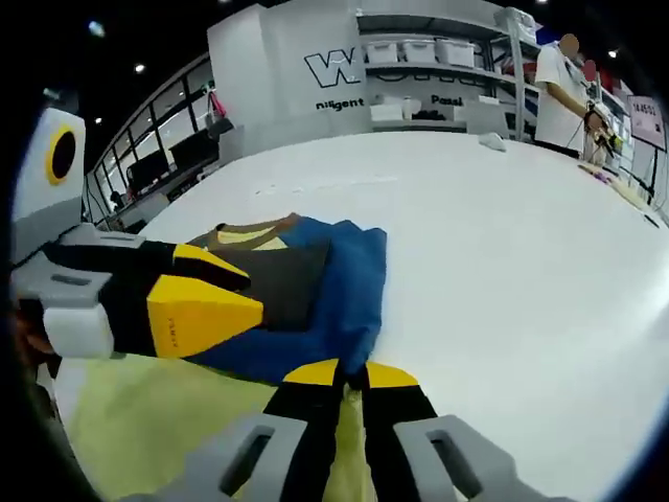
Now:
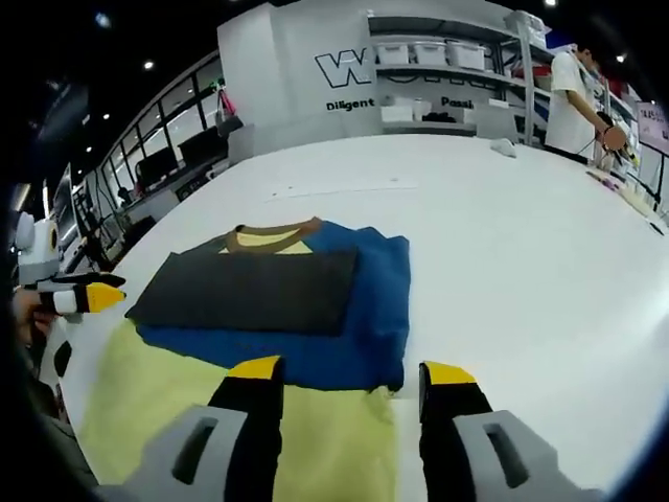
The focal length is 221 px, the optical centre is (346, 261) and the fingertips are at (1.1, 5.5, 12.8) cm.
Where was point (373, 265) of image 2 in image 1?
[345, 258]
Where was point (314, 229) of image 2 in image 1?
[290, 225]
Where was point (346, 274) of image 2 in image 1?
[317, 268]
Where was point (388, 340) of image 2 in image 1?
[355, 336]
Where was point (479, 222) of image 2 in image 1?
[463, 214]
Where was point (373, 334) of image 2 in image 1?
[341, 329]
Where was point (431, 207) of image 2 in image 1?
[413, 200]
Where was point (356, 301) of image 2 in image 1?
[325, 295]
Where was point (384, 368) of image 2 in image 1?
[350, 366]
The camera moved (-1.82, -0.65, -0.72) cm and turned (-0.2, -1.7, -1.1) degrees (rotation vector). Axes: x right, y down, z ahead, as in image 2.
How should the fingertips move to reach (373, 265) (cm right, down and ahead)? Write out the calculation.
In image 1: (345, 258)
Lens distortion: small
Corrected for the turn = (345, 258) rotated by (0.2, 1.7, 1.1) degrees = (352, 257)
Parallax in x = 352 - 373 = -21 px
Pixels from centre = 352 - 346 = 6 px
Depth = (focal length × move right - pixels from centre × move ahead) / parallax = (221 × (-1.82) - 6 × (-0.72)) / (-21) = (-402.22 - (-4.32)) / (-21) = -397.9 / (-21) = 18.9 cm
Right of the camera = (x - centre x) × depth / focal length = (373 - 346) × 18.9 / 221 = 2.3 cm
Down from the camera = (y - centre y) × depth / focal length = (265 - 261) × 18.9 / 221 = 0.3 cm
From the fingertips = (right, down, depth) - fingertips = (2.3, 0.3, 18.9) - (1.1, 5.5, 12.8) = (1.2, -5.2, 6.1) cm
Between the fingers? no
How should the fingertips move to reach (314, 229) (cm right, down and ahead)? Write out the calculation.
In image 1: (290, 225)
Lens distortion: too large to triangulate
Depth by eye ≈ 26.4 cm
Right of the camera = (x - centre x) × depth / focal length = (314 - 346) × 26.4 / 221 = -3.8 cm
Down from the camera = (y - centre y) × depth / focal length = (229 - 261) × 26.4 / 221 = -3.8 cm
From the fingertips = (right, down, depth) - fingertips = (-3.8, -3.8, 26.4) - (1.1, 5.5, 12.8) = (-4.9, -9.3, 13.6) cm
Between the fingers? no
